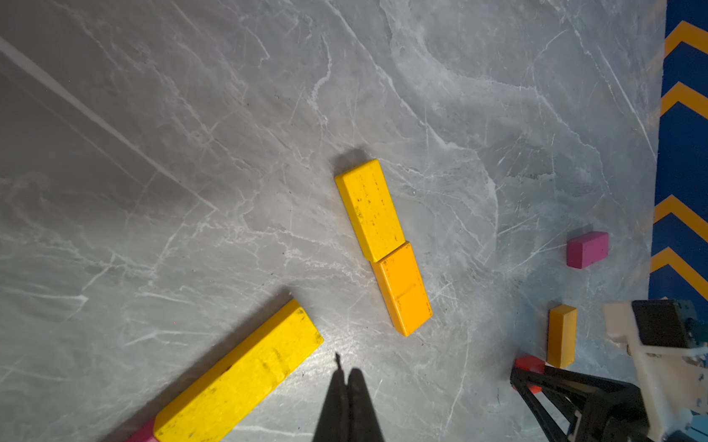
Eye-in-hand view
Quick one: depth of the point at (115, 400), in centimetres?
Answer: 14.0 centimetres.
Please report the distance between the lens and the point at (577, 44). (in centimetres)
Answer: 31.0 centimetres.
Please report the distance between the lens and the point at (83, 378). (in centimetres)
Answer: 13.3 centimetres.
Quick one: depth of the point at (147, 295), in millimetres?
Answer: 143 millimetres.
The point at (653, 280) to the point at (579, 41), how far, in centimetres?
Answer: 45.1 centimetres.
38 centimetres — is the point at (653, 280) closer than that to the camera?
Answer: No.
